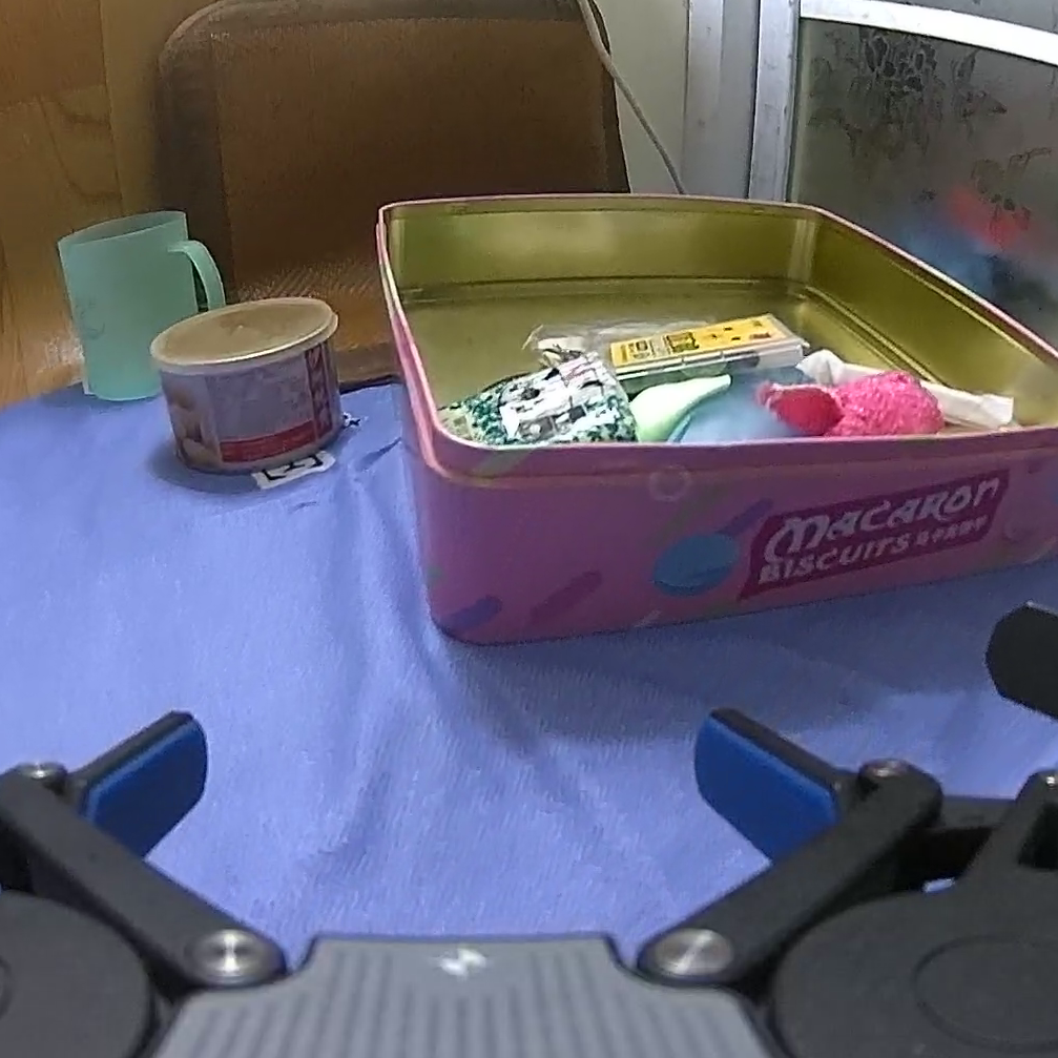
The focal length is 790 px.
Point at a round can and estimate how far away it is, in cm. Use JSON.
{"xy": [249, 384], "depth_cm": 30.6}
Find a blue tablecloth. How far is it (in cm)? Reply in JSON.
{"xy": [128, 615], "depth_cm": 25.2}
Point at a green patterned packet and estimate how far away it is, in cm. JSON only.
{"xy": [538, 410], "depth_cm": 27.2}
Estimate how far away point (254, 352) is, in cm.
30.4
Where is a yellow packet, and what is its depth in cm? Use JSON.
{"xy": [706, 341], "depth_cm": 32.0}
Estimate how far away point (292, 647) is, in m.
0.238
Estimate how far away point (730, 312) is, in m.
0.467
